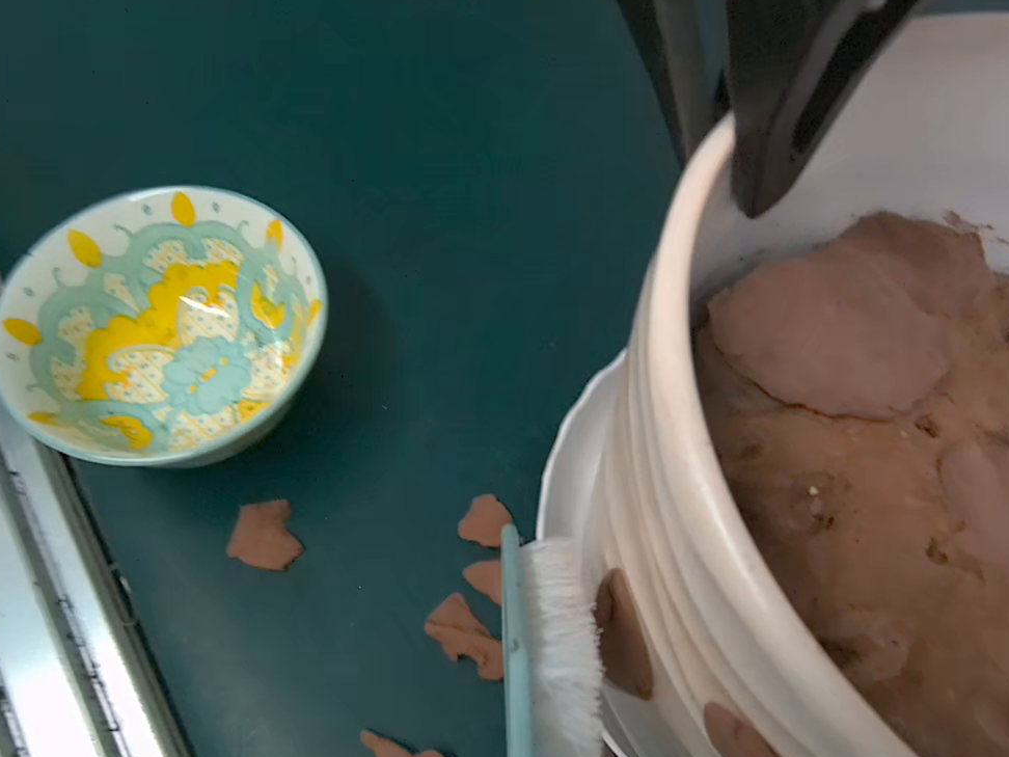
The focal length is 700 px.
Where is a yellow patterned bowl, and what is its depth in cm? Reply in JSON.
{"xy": [161, 311], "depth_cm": 33.1}
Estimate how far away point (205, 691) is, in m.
0.28
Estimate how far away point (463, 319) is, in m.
0.35
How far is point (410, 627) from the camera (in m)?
0.29
